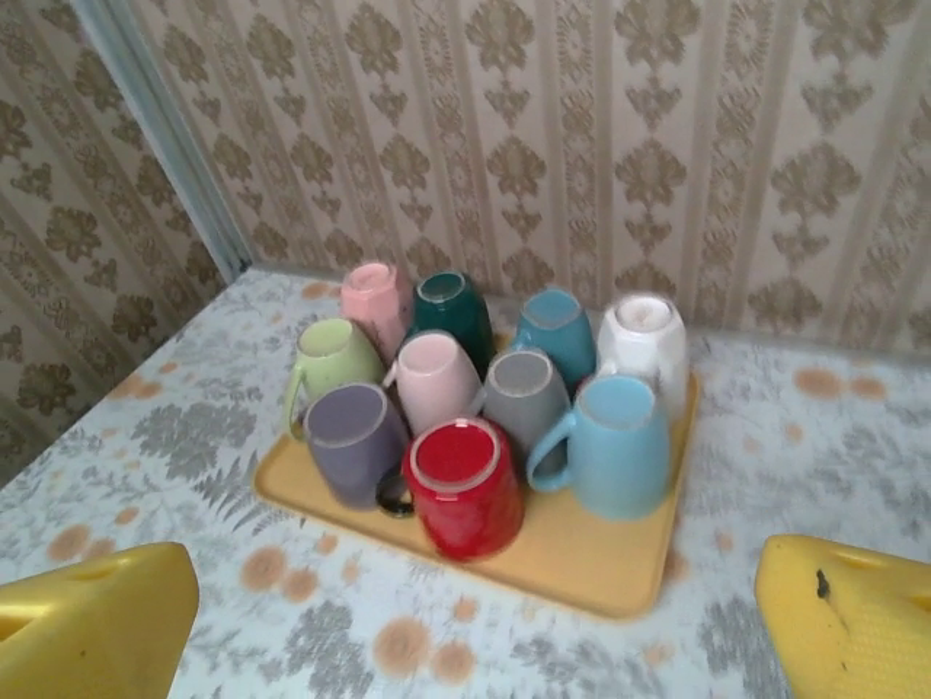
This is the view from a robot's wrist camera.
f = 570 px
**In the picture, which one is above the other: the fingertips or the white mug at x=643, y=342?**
In the picture, the white mug at x=643, y=342 is above the fingertips.

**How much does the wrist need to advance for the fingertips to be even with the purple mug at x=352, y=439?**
Around 317 mm to go.

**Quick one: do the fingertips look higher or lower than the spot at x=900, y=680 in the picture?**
In the picture, the fingertips appear higher than the spot at x=900, y=680.

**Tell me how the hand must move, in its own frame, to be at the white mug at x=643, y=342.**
Go 141 mm to the right, 117 mm down and 345 mm forward.

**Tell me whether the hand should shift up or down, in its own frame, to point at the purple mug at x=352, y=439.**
Shift down.

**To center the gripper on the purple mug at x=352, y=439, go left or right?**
Left, I think.

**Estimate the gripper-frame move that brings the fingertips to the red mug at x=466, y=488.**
Using the gripper's own axes, the move from the fingertips to the red mug at x=466, y=488 is 2 mm to the left, 191 mm down and 258 mm forward.

